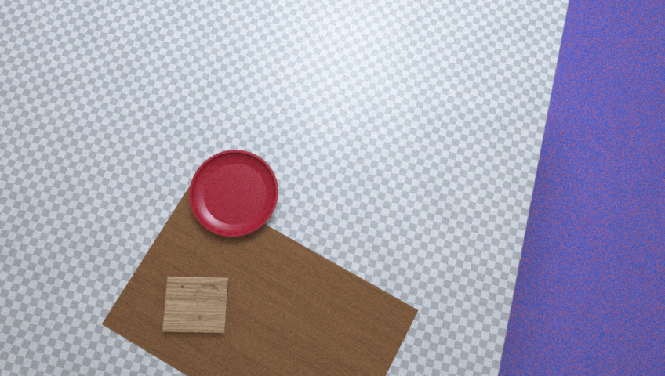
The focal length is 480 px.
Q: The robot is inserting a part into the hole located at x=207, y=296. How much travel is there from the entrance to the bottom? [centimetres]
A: 0.3 cm.
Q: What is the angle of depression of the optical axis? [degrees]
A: 78°.
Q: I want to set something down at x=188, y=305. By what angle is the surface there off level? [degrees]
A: 0°.
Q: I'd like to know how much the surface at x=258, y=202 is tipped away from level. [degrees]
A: 0°.
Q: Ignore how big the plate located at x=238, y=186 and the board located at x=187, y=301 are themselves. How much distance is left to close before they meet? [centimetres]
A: 7.5 cm.
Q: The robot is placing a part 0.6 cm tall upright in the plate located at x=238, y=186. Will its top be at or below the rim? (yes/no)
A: Yes.
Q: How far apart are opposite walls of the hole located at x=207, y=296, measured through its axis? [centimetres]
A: 4.7 cm.
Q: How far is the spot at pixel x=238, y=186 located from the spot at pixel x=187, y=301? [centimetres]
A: 22.9 cm.
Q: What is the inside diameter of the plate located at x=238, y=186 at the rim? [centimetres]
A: 15.7 cm.
